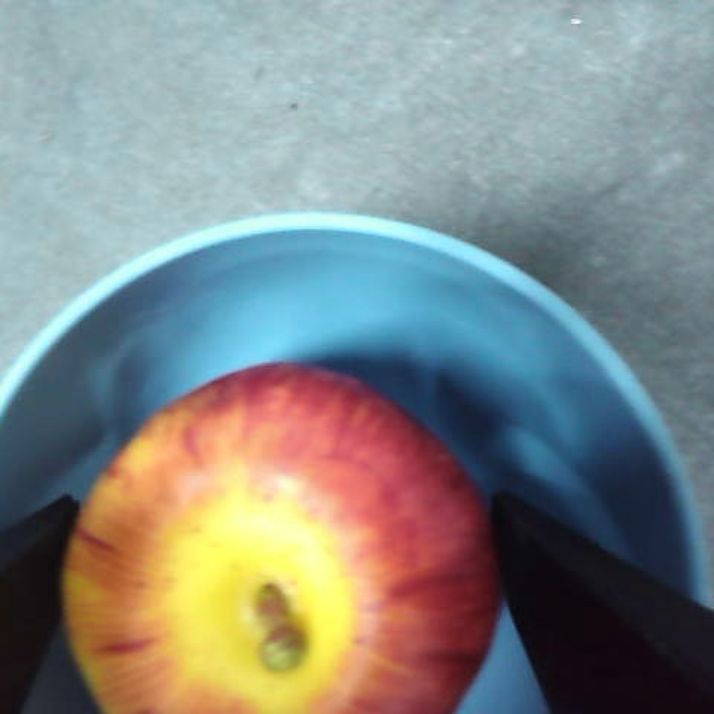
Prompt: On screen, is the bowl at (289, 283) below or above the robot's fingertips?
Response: In the shot, the bowl at (289, 283) is above the robot's fingertips.

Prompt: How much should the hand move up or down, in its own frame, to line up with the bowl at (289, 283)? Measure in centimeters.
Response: Move the gripper 3.8 centimeters up.

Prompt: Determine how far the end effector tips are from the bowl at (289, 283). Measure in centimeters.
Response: 4.4 centimeters, roughly.

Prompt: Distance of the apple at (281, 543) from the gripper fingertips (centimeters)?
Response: 2.6 centimeters in a straight line.

